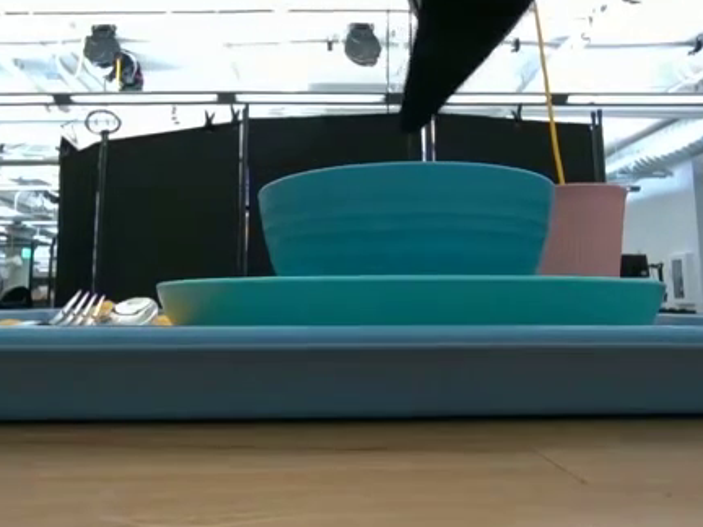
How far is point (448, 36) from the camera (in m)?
0.24
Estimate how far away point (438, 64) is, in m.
0.24
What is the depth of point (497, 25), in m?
0.23
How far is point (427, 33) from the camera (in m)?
0.24
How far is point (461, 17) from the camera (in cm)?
23.4
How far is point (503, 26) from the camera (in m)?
0.23
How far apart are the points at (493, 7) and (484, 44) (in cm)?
1.5
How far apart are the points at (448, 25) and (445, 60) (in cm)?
1.5
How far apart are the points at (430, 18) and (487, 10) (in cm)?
2.4
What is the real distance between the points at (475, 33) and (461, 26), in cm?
0.8
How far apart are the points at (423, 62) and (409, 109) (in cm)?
2.2
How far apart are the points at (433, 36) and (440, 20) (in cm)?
0.7
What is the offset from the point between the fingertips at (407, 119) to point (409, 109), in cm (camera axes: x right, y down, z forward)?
0.0, -0.3, -0.7
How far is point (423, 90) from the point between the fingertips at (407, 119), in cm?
1.7
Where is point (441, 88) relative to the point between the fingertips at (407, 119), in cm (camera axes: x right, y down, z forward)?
1.3, -1.1, -1.4
